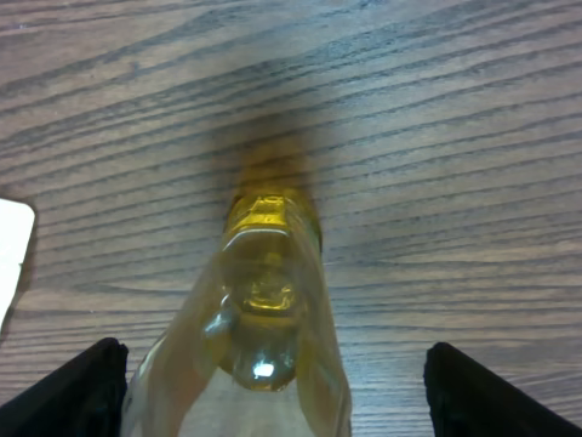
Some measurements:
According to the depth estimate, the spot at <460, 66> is 168 millimetres from the camera.
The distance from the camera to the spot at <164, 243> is 191 millimetres.
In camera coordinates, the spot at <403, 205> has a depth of 185 millimetres.
